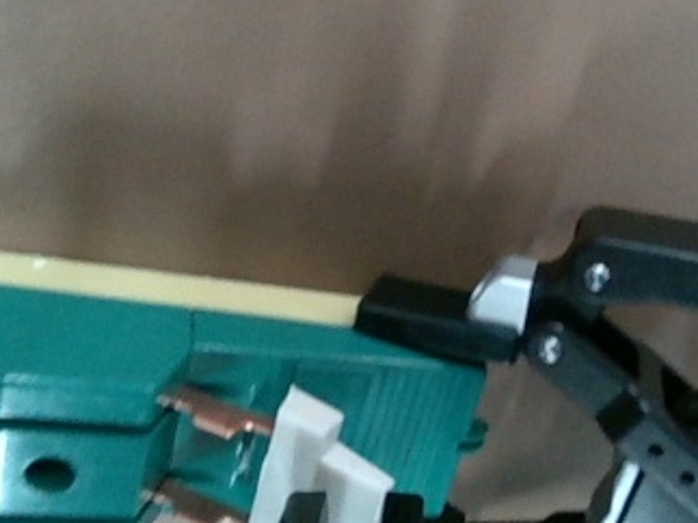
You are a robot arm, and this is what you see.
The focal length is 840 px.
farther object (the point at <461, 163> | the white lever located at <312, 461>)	The point at <461, 163>.
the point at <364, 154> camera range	189 mm.
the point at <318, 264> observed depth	199 mm.
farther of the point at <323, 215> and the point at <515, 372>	The point at <515, 372>.
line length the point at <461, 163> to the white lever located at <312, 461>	77 mm.
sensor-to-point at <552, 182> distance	200 mm.
